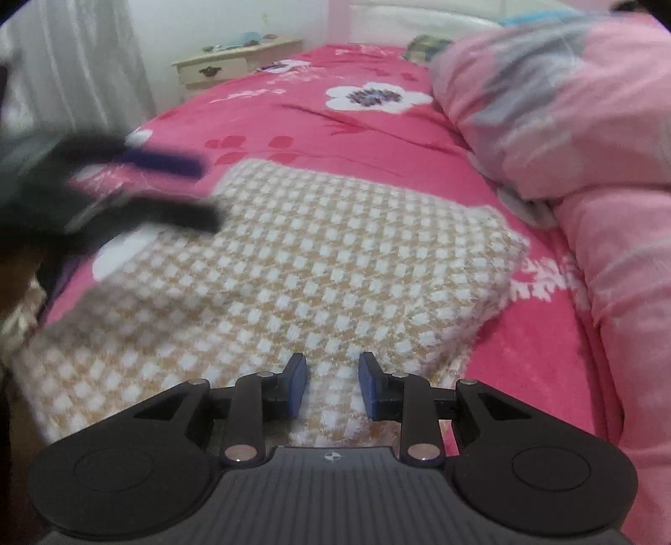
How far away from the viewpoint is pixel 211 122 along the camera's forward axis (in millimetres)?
529

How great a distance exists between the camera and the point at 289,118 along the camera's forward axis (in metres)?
0.519

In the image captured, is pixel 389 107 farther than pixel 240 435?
Yes

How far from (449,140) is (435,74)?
145mm

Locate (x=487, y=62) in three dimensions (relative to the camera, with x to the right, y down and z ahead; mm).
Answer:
(192, -277, 278)

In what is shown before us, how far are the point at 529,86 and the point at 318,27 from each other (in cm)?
139.8

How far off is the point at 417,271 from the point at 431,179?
0.269m

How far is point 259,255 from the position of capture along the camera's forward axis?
0.564 ft

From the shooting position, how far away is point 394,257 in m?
0.165

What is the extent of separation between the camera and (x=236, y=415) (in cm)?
7.0

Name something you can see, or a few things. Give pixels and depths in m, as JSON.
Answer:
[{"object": "bed", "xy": [294, 121], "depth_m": 0.507}]

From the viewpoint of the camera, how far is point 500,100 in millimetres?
276

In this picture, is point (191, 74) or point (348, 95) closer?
point (348, 95)

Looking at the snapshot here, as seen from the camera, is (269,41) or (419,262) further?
(269,41)

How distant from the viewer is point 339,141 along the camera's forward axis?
45.1cm

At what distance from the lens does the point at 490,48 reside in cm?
26.9

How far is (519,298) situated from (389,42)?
50.40 inches

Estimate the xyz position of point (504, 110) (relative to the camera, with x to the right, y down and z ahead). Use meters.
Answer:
(0.192, -0.196, 0.271)
